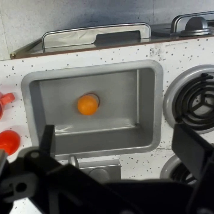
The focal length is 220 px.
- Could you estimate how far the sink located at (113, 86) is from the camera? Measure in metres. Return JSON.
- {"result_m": 0.467}
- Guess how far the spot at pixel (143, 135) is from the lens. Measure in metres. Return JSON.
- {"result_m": 0.465}
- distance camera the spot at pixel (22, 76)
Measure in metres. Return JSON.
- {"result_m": 0.367}
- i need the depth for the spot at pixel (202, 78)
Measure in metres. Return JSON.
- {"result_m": 0.402}
